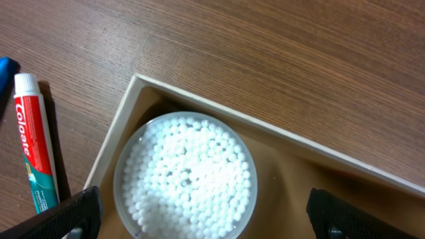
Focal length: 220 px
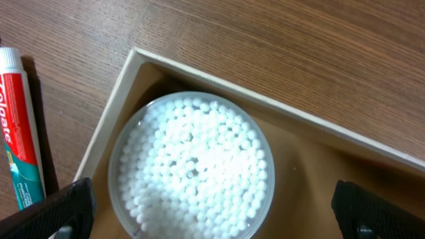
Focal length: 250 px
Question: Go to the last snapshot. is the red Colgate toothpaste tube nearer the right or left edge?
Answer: Left.

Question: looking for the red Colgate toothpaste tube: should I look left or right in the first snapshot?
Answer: Left.

